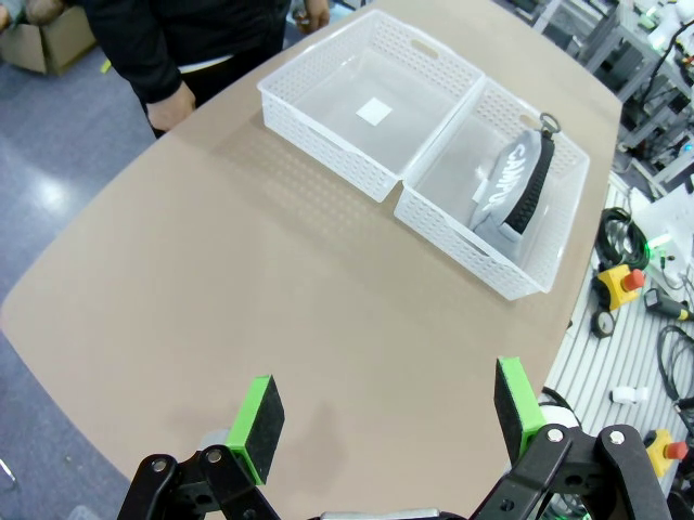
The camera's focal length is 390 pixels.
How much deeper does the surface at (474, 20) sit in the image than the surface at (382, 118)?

0.196 m

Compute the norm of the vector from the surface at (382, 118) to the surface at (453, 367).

0.364 m

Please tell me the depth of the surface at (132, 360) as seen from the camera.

0.365 m

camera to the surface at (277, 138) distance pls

0.505 m

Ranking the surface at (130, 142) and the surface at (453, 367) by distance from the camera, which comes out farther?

The surface at (130, 142)

